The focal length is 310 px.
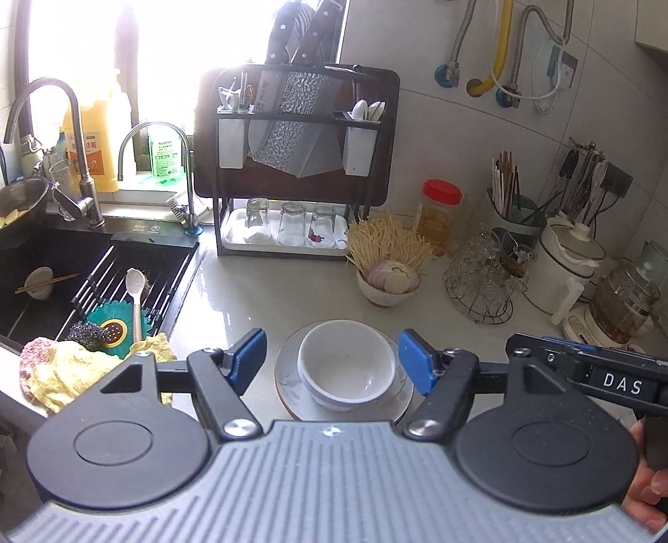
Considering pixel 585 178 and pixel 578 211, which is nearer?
pixel 585 178

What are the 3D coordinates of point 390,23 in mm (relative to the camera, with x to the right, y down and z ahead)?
(115, -485, 488)

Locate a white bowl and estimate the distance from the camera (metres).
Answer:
[347,366], 0.416 metres

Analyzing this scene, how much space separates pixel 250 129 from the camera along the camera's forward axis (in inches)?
18.61

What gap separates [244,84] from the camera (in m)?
0.43

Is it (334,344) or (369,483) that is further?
(334,344)

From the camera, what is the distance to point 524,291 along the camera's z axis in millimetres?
660

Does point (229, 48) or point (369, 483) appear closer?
point (369, 483)

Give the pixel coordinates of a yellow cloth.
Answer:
[71, 372]

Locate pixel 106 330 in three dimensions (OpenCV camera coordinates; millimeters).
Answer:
(-427, 128, 464)

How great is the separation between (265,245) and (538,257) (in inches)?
24.35

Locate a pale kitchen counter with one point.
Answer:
(267,292)

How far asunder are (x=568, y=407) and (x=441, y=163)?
70.9 cm

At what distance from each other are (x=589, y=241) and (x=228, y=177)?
81.9 cm

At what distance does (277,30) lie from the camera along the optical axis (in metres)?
0.37

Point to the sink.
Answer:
(63, 271)

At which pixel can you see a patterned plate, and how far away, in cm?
(288, 382), 38.7 cm

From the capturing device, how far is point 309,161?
535mm

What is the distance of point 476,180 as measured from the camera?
704 mm

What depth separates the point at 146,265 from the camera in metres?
0.64

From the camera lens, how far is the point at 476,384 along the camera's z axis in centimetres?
8.7

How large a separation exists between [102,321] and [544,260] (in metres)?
0.97
